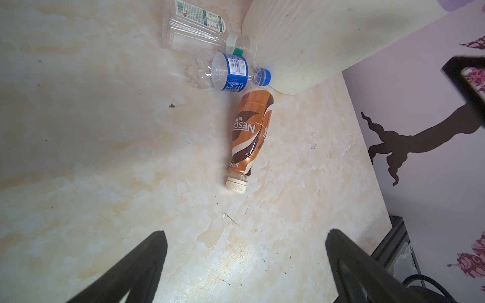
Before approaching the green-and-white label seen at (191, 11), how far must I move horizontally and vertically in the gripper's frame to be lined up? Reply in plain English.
It's 3.0 in to the left and 5.5 in up in the gripper's frame.

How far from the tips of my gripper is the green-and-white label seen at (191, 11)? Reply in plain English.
About 11.4 in.

